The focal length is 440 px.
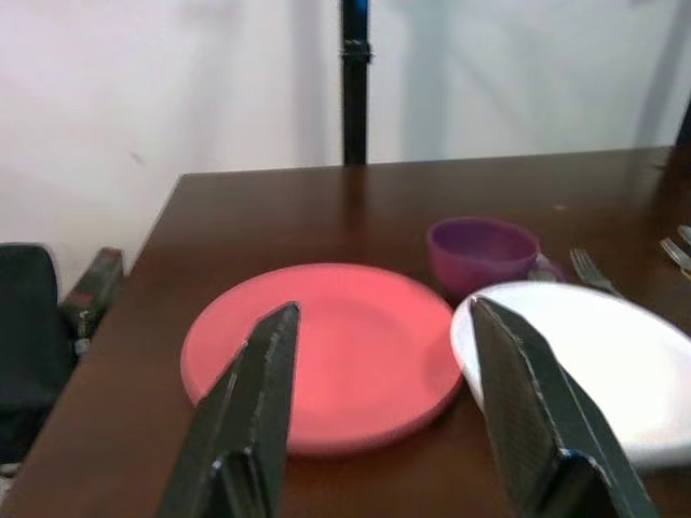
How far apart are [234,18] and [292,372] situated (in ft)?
3.207

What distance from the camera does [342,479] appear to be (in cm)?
23.9

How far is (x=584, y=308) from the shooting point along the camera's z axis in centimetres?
33.7

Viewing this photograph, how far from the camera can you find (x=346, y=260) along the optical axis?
0.466 metres

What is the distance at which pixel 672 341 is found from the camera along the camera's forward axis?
0.301 metres

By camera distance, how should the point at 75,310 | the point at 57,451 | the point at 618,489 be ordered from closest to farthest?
the point at 618,489
the point at 57,451
the point at 75,310

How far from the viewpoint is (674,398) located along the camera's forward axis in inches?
10.78

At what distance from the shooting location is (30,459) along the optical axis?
263 mm

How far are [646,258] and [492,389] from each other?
0.468m

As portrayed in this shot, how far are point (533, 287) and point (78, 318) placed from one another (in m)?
0.832

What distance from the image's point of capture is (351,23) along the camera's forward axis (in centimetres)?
75.9

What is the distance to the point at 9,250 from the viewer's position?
32.73 inches

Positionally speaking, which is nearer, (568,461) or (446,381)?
(568,461)

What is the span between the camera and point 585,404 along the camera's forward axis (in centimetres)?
7.2

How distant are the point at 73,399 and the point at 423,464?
0.781 ft

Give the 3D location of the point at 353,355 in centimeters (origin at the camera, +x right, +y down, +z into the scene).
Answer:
(0.3, 7.4, 33.0)

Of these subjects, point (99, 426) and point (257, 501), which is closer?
point (257, 501)

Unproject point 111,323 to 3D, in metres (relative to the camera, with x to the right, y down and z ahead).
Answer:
(-0.203, 0.056, 0.373)

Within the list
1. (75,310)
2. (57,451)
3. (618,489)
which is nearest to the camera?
(618,489)

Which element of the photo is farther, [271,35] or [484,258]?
[271,35]

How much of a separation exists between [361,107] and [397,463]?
698 mm

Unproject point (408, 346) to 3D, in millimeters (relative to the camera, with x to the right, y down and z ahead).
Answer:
(44, 68, 331)
